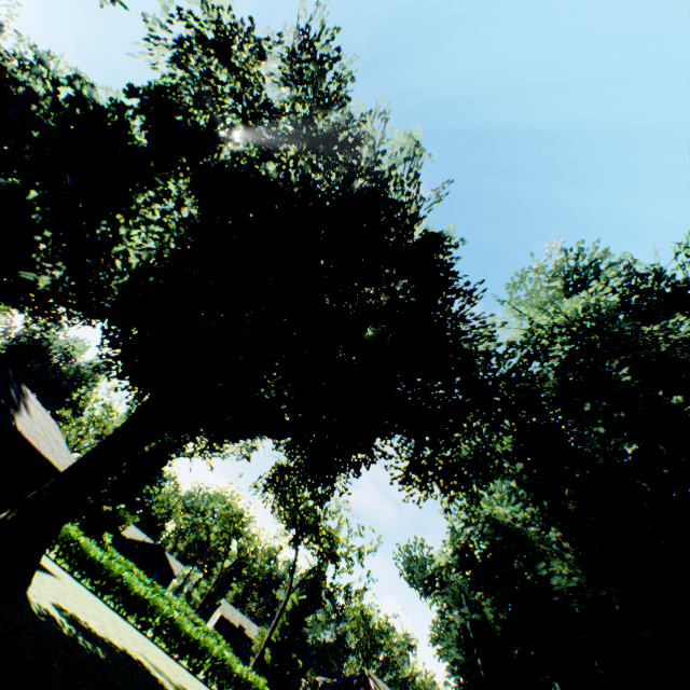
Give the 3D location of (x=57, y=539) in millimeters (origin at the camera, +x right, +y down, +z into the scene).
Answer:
(-19870, 13458, 23859)

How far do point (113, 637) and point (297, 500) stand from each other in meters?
28.5

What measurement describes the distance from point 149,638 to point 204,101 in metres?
31.0

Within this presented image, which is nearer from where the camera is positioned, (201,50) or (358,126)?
(201,50)

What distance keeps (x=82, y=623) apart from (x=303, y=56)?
2942cm

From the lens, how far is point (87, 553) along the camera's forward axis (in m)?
24.1

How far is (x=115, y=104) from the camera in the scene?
11688 millimetres

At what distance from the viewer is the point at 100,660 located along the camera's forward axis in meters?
11.9

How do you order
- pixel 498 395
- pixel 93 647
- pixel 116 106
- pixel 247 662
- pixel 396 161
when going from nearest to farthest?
pixel 116 106 → pixel 93 647 → pixel 498 395 → pixel 396 161 → pixel 247 662

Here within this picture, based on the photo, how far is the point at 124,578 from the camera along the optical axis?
79.7 feet

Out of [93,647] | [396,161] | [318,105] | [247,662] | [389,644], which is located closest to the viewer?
[93,647]

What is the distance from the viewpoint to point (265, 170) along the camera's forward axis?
685 inches

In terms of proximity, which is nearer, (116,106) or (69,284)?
(116,106)

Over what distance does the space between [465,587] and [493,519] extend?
17.2 ft

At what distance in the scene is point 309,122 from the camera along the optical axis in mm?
17984

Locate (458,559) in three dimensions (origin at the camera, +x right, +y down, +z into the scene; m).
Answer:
(9.06, 17.05, 27.48)

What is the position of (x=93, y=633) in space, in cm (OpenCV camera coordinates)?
(-1038, 1189, 1423)

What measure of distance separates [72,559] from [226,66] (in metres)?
31.0

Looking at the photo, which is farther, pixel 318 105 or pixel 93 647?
pixel 318 105

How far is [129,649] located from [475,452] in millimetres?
20507

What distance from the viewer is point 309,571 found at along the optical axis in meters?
40.8

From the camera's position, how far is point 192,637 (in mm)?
23703

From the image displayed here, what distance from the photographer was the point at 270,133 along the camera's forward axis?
1373 cm
